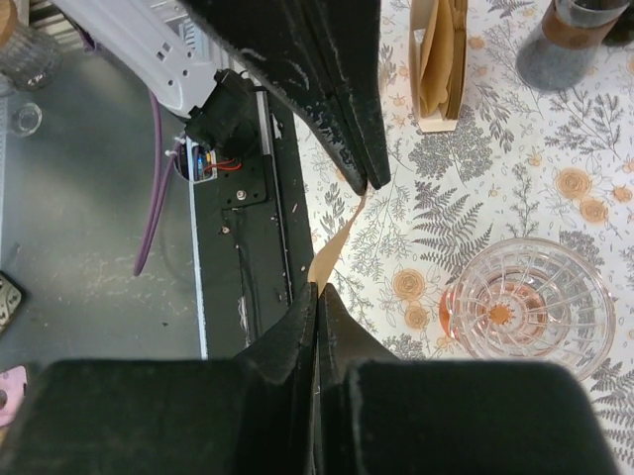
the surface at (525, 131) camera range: 0.499m
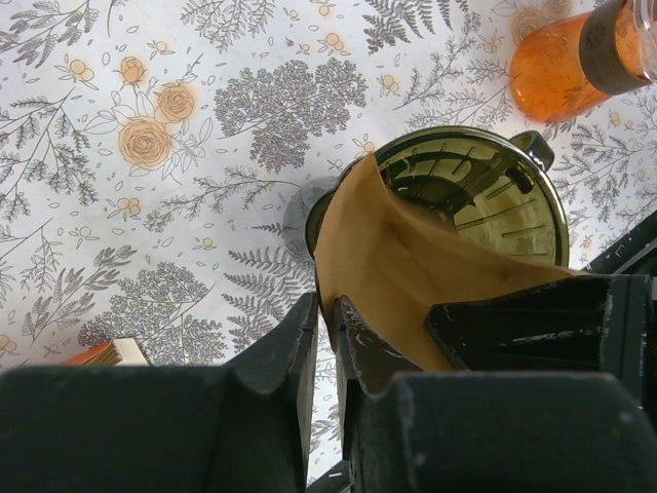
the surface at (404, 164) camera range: 0.180m
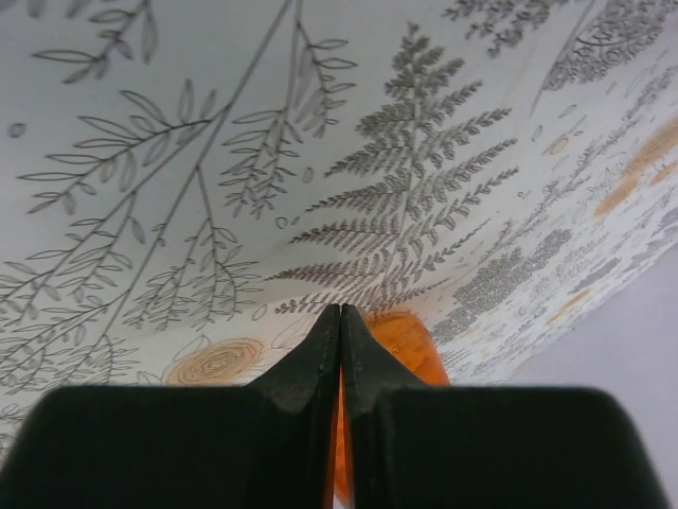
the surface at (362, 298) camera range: 0.182m
